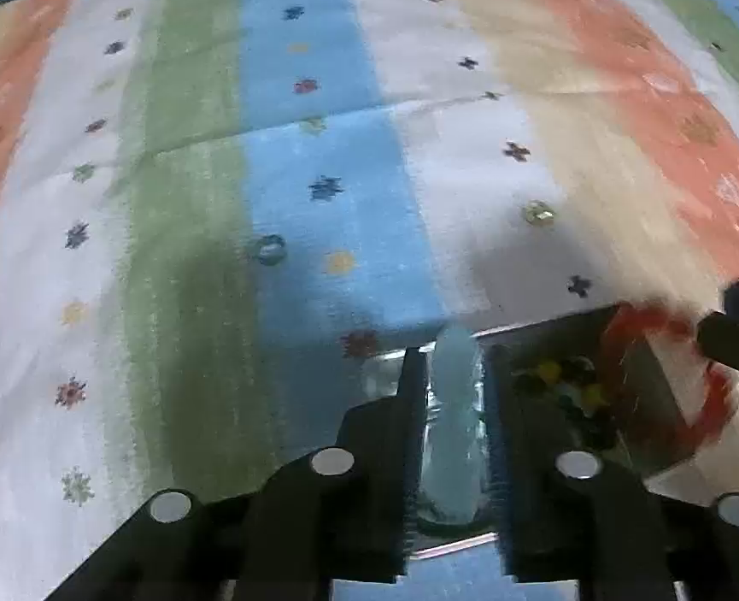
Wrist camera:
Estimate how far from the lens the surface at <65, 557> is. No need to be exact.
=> Approx. 24 centimeters
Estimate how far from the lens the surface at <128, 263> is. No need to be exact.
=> Approx. 33 centimeters
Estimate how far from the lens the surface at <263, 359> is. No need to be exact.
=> Approx. 30 centimeters
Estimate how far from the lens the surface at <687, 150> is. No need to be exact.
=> Approx. 37 centimeters
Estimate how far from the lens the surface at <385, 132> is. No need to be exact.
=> Approx. 38 centimeters
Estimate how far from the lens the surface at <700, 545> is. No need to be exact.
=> Approx. 6 centimeters
